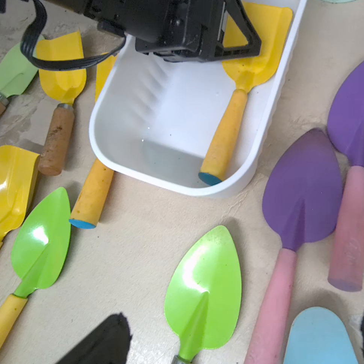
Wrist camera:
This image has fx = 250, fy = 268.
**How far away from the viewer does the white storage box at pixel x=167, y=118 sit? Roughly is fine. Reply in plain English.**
Along the camera's viewing axis, the white storage box at pixel x=167, y=118 is 318 mm out.

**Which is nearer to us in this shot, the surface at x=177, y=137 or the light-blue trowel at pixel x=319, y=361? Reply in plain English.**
Of the light-blue trowel at pixel x=319, y=361 and the surface at x=177, y=137, the one nearer the lens is the light-blue trowel at pixel x=319, y=361.

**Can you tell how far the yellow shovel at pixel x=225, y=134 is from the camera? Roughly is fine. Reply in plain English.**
The yellow shovel at pixel x=225, y=134 is at a depth of 263 mm.

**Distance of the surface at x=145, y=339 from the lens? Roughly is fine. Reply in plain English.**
Measured from the camera, the surface at x=145, y=339 is 257 mm away.

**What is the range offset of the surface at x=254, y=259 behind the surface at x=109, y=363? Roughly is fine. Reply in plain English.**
The extra depth of the surface at x=254, y=259 over the surface at x=109, y=363 is 145 mm.

